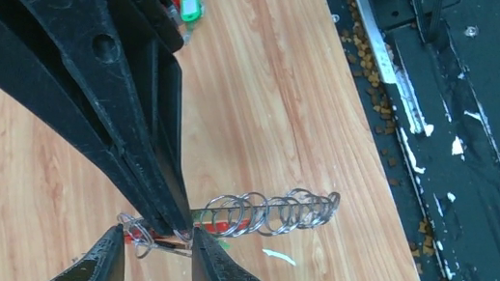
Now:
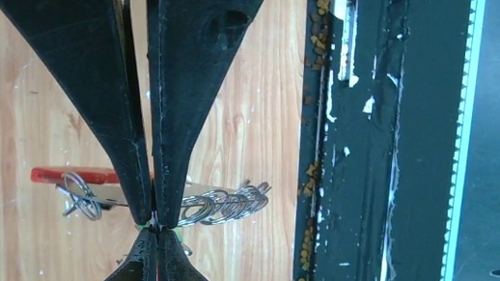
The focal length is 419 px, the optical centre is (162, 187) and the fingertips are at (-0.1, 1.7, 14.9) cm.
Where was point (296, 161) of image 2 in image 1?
[397, 220]
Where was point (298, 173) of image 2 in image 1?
[404, 232]
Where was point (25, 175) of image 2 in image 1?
out of view
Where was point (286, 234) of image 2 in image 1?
out of view
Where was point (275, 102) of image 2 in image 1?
[355, 172]
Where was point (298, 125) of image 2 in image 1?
[386, 185]
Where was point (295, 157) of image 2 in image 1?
[395, 217]
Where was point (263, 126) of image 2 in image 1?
[351, 196]
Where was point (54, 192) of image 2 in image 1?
out of view
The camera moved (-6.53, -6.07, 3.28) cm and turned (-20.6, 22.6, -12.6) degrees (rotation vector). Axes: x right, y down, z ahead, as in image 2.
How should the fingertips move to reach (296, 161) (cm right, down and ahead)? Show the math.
In image 1: (397, 220)
Lens distortion: small
Without the rotation = (397, 220) rotated by (20.6, -22.6, 12.6) degrees = (218, 100)
Shift in x = 218 − 296 = -78 px
Pixels from centre = 218 − 162 = 56 px
Depth = (focal length × move right − pixels from centre × move ahead) ÷ shift = (419 × (-6.53) − 56 × 3.28) ÷ (-78) = (-2736.07 − 183.68) ÷ (-78) = -2919.75 ÷ (-78) = 37.4 cm
Right of the camera = (x − centre x) × depth ÷ focal length = (296 − 162) × 37.4 ÷ 419 = 12.0 cm
Down from the camera = (y − centre y) × depth ÷ focal length = (161 − 187) × 37.4 ÷ 419 = -2.3 cm
Offset = (right, down, depth) − fingertips = (12.0, -2.3, 37.4) − (-0.1, 1.7, 14.9) = (12.1, -4.0, 22.5) cm
Between the fingers? no
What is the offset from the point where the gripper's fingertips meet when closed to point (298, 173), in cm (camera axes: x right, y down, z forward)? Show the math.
In image 1: (404, 232)
Lens distortion: small
Without the rotation = (404, 232) rotated by (20.6, -22.6, 12.6) degrees = (220, 112)
Shift in x = 220 − 298 = -78 px
Pixels from centre = 220 − 162 = 58 px
Depth = (focal length × move right − pixels from centre × move ahead) ÷ shift = (419 × (-6.53) − 58 × 3.28) ÷ (-78) = (-2736.07 − 190.24) ÷ (-78) = -2926.31 ÷ (-78) = 37.5 cm
Right of the camera = (x − centre x) × depth ÷ focal length = (298 − 162) × 37.5 ÷ 419 = 12.2 cm
Down from the camera = (y − centre y) × depth ÷ focal length = (173 − 187) × 37.5 ÷ 419 = -1.3 cm
Offset = (right, down, depth) − fingertips = (12.2, -1.3, 37.5) − (-0.1, 1.7, 14.9) = (12.3, -3.0, 22.6) cm
Between the fingers? no
